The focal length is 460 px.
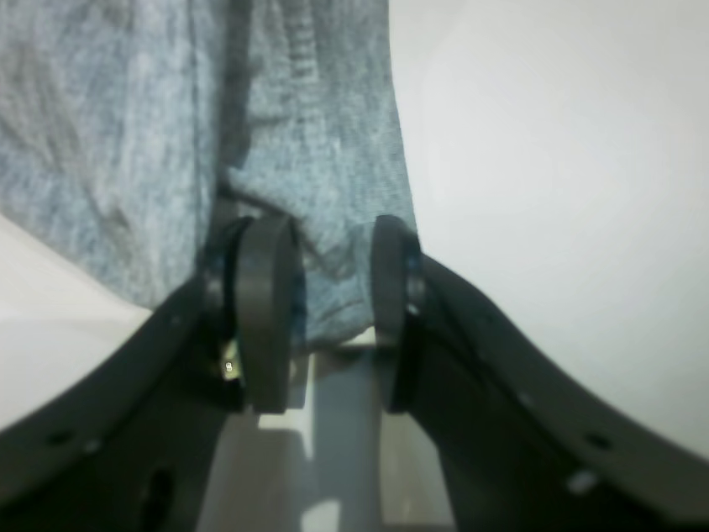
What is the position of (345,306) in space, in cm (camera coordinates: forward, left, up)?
(11.3, 0.2, -1.0)

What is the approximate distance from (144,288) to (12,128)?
0.049 metres

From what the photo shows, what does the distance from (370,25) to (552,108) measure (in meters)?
0.054

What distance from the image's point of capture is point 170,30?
101 mm

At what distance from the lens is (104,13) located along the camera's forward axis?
0.346ft

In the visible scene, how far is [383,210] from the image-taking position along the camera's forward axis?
11.5cm

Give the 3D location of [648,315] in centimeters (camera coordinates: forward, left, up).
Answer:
(12.7, -8.2, -1.4)

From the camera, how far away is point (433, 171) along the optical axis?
125 millimetres

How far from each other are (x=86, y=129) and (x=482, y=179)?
98 mm

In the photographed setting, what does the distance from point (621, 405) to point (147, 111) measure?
143mm

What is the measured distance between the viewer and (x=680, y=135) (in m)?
0.128

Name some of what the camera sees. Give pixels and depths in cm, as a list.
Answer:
- cloth (69, 100): 10.4 cm

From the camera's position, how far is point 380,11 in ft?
0.389

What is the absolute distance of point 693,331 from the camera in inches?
5.03

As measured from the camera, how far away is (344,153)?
0.113m
